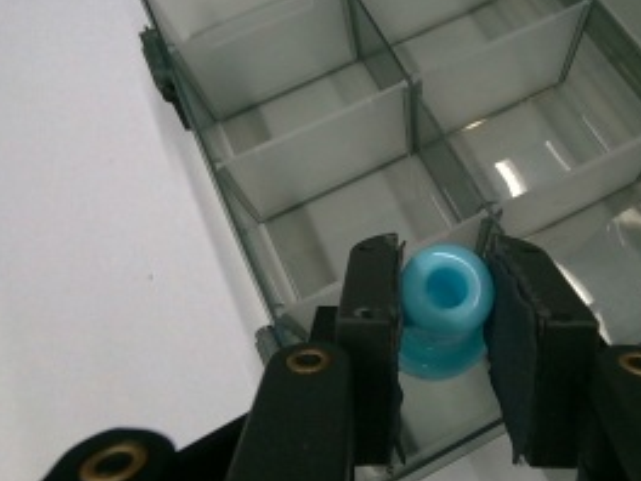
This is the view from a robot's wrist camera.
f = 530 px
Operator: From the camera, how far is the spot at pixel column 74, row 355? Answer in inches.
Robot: 7.6 in
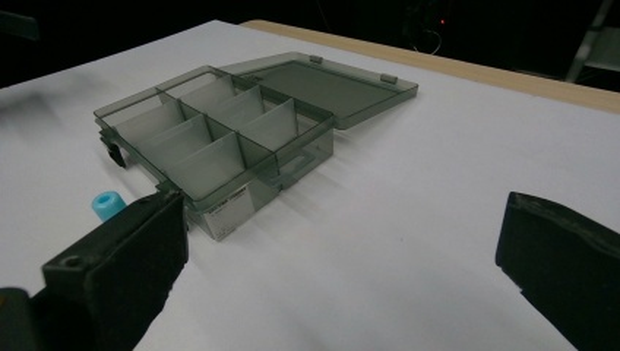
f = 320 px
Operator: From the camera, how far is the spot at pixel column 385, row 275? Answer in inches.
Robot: 7.5 in
